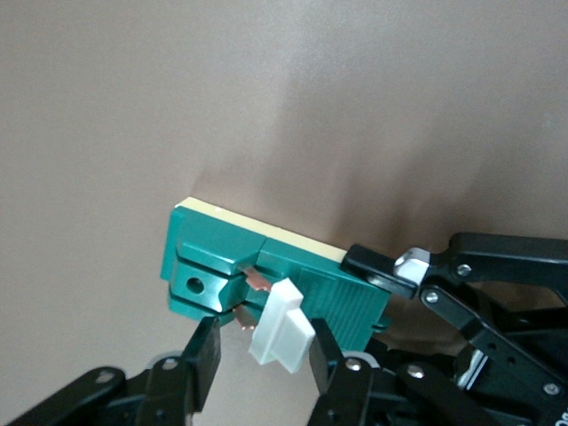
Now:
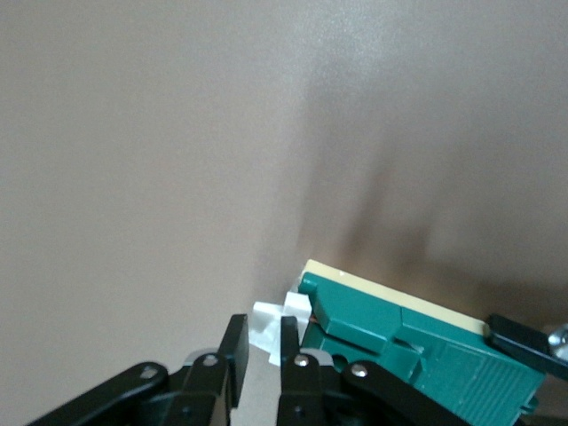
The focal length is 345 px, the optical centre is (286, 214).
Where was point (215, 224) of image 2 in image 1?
[98, 166]
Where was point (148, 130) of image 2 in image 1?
[22, 66]
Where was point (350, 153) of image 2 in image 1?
[217, 88]
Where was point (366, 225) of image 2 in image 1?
[239, 161]
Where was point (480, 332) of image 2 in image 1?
[339, 259]
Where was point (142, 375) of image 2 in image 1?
on the gripper
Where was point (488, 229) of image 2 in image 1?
[347, 162]
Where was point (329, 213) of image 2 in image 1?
[204, 150]
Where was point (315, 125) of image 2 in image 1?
[183, 60]
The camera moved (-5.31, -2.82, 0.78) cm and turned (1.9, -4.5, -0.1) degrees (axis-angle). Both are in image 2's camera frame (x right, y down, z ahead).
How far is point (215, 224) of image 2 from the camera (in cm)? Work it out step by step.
In image 1: (98, 166)
Lens distortion: small
Corrected for the turn = (98, 166) rotated by (-1.9, 4.5, 0.1) degrees = (132, 179)
Disparity in x = 132 - 215 = -83 px
Pixels from centre = 132 - 286 = -154 px
Depth = (focal length × move right - pixels from centre × move ahead) / disparity = (345 × (-5.31) - (-154) × 0.78) / (-83) = (-1831.95 - (-120.12)) / (-83) = -1711.83 / (-83) = 20.6 cm
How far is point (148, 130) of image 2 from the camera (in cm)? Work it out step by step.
In image 1: (22, 66)
Lens distortion: small
Corrected for the turn = (22, 66) rotated by (-1.9, 4.5, 0.1) degrees = (66, 86)
Disparity in x = 66 - 148 = -82 px
Pixels from centre = 66 - 286 = -220 px
Depth = (focal length × move right - pixels from centre × move ahead) / disparity = (345 × (-5.31) - (-220) × 0.78) / (-82) = (-1831.95 - (-171.6)) / (-82) = -1660.35 / (-82) = 20.2 cm
